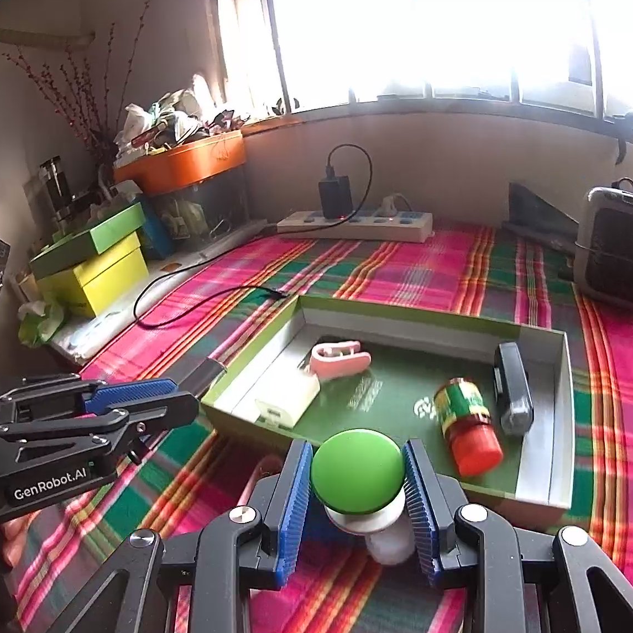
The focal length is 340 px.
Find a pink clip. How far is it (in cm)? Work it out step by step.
Pixel: (339, 355)
Endpoints: (309, 365), (368, 352)
Size in pixels = sqrt((368 - 309)^2 + (365 - 352)^2) = 60 px
Real size: about 4.7 cm
Depth = focal length * real size / size in pixels = 340 * 4.7 / 60 = 26.6 cm
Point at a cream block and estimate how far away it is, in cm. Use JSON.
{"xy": [287, 402], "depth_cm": 23.0}
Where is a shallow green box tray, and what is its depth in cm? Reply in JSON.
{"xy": [544, 491], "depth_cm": 17.6}
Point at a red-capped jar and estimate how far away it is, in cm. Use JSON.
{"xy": [466, 424], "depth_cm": 18.8}
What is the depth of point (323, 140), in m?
0.525
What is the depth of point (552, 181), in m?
0.400
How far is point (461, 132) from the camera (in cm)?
42.2
